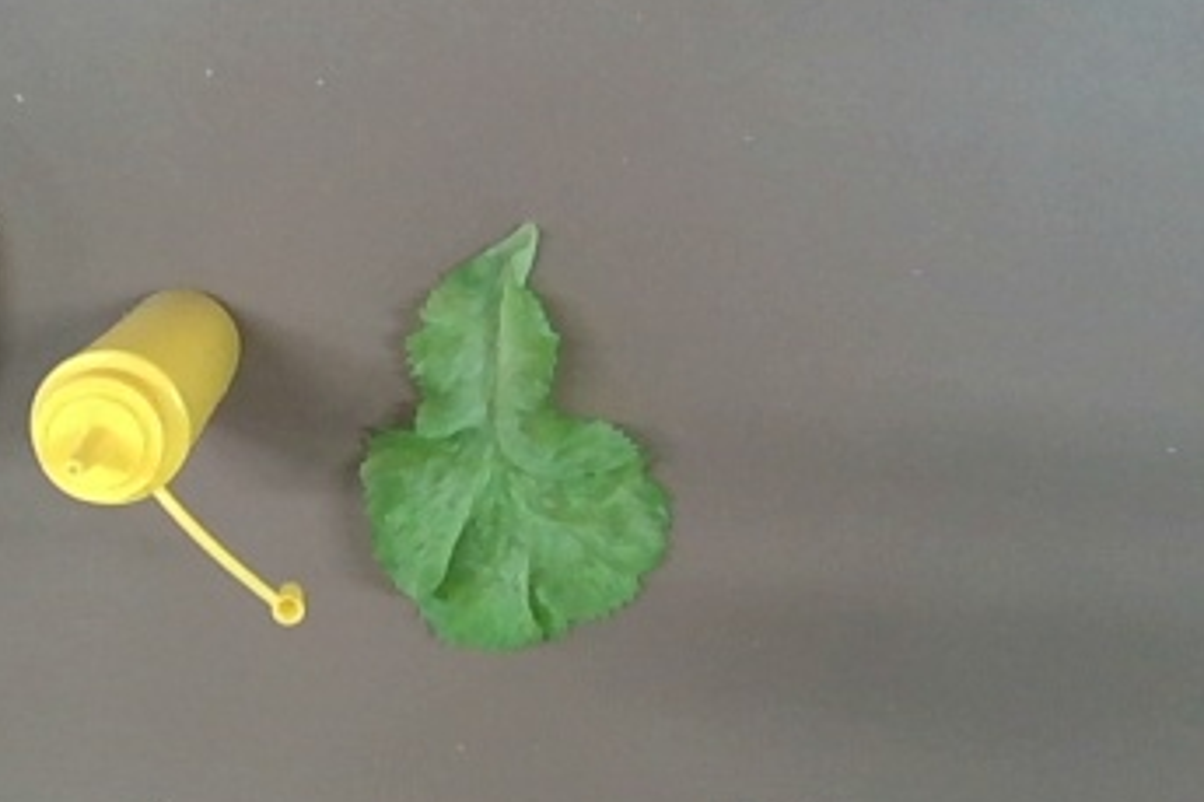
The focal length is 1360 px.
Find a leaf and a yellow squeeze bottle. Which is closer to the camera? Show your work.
Leaf: at (516, 513), depth ≈ 54.1 cm
Yellow squeeze bottle: at (120, 415), depth ≈ 39.1 cm
Depths: 39.1 < 54.1
Closer to the camera: yellow squeeze bottle
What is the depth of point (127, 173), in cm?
52.8
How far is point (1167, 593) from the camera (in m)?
0.555
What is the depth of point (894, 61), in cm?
51.5
